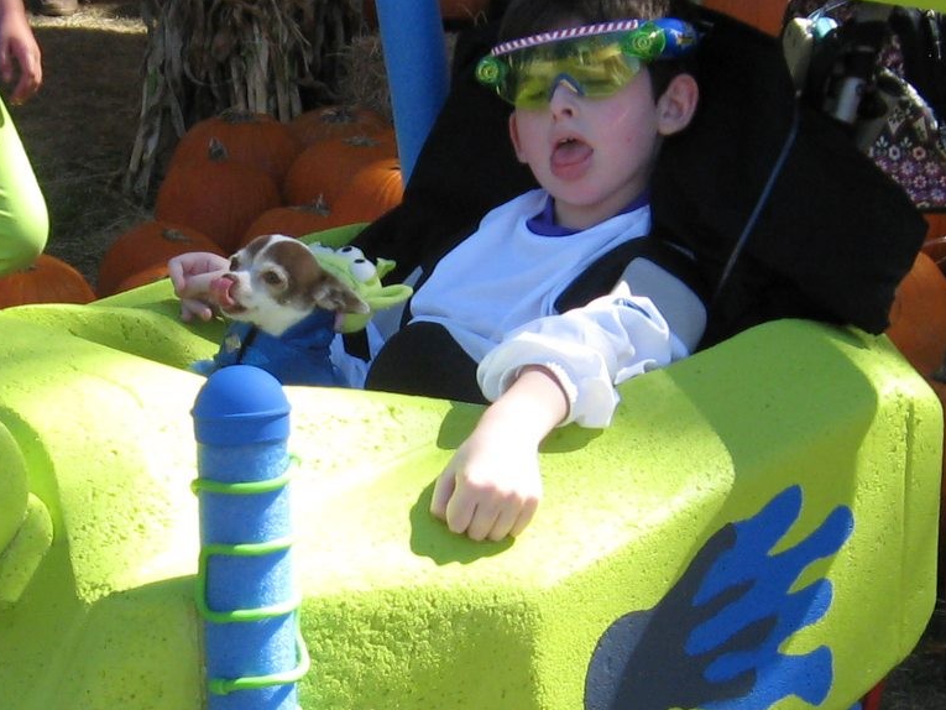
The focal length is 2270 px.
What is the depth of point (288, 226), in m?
5.477
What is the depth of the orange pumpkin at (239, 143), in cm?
648.4
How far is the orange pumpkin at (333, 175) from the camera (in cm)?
599.2
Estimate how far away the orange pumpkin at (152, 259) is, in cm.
567.6
